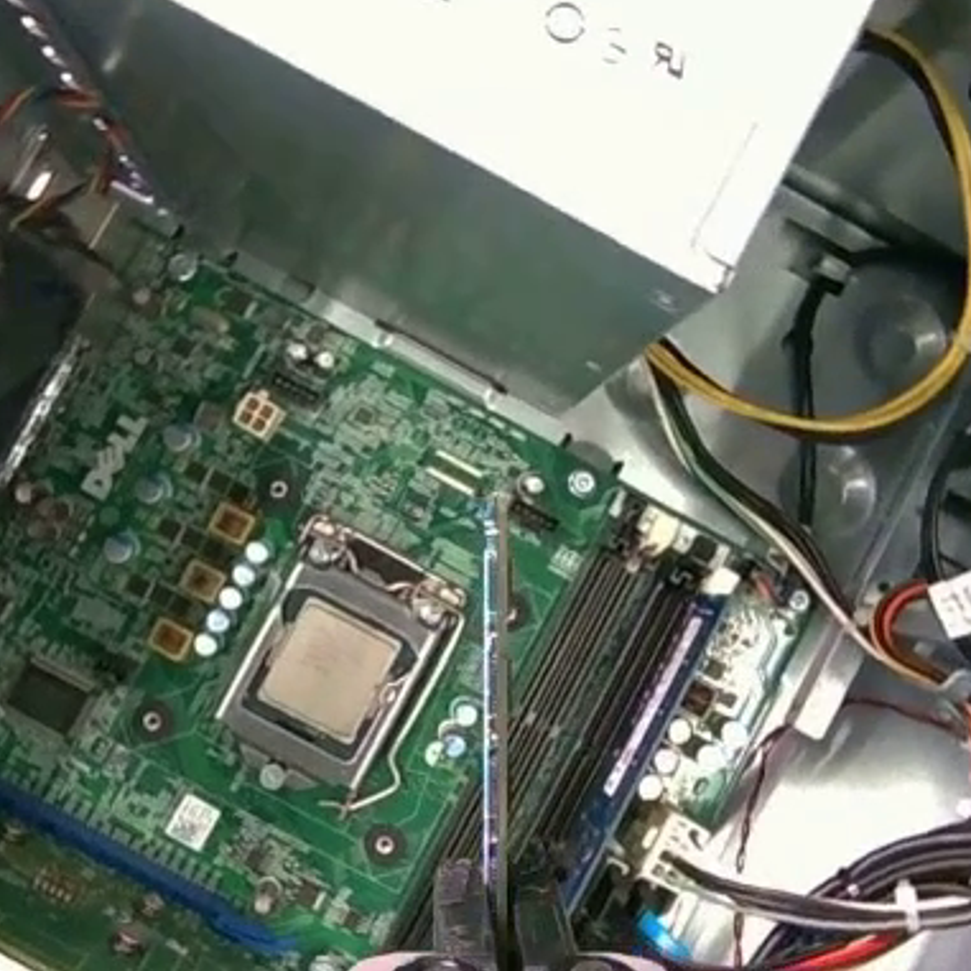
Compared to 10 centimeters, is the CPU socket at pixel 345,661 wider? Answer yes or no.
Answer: no
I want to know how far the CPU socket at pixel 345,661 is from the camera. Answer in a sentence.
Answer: From the lens, the CPU socket at pixel 345,661 is about 285 millimeters away.
